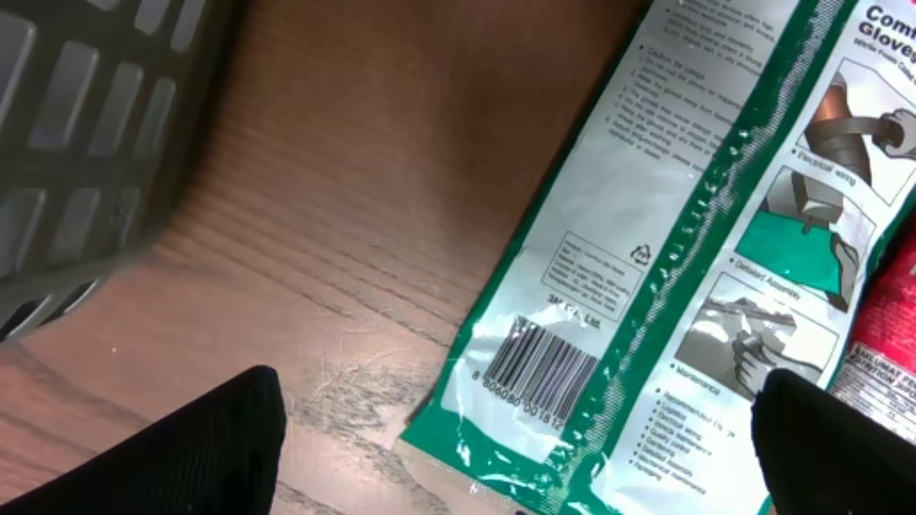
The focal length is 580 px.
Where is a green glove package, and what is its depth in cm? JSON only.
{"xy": [840, 2], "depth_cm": 22.5}
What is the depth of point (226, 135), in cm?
23.6
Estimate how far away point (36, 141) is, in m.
0.135
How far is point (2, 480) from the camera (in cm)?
22.9
